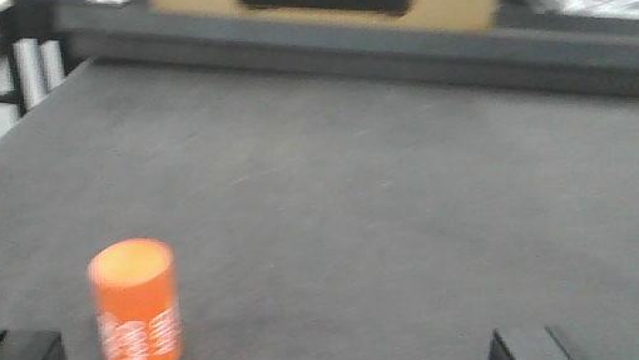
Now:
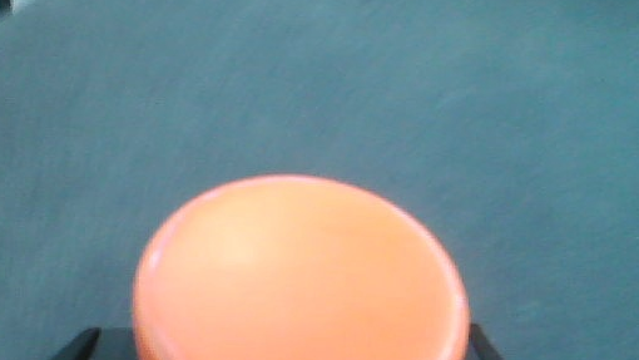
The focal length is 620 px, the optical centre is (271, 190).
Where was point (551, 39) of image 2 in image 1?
[296, 143]
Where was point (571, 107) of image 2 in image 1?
[300, 176]
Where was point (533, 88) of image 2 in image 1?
[282, 169]
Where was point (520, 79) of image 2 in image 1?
[276, 166]
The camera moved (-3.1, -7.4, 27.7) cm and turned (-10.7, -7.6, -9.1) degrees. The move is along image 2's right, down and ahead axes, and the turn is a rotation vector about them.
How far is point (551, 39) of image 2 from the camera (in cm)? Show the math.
In image 1: (296, 143)
Lens distortion: small
With the camera's turn undone = (296, 143) rotated by (10.7, 7.6, 9.1) degrees = (398, 34)
Shift in x = 398 - 551 = -153 px
Pixels from centre = 398 - 271 = 127 px
Depth = (focal length * move right - pixels from centre * move ahead) / shift = (620 * (-3.1) - 127 * 27.7) / (-153) = (-1922 - 3517.9) / (-153) = -5439.9 / (-153) = 35.6 cm
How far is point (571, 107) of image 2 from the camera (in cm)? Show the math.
In image 1: (300, 176)
Lens distortion: small
With the camera's turn undone = (300, 176) rotated by (10.7, 7.6, 9.1) degrees = (396, 69)
Shift in x = 396 - 571 = -175 px
Pixels from centre = 396 - 271 = 125 px
Depth = (focal length * move right - pixels from centre * move ahead) / shift = (620 * (-3.1) - 125 * 27.7) / (-175) = (-1922 - 3462.5) / (-175) = -5384.5 / (-175) = 30.8 cm
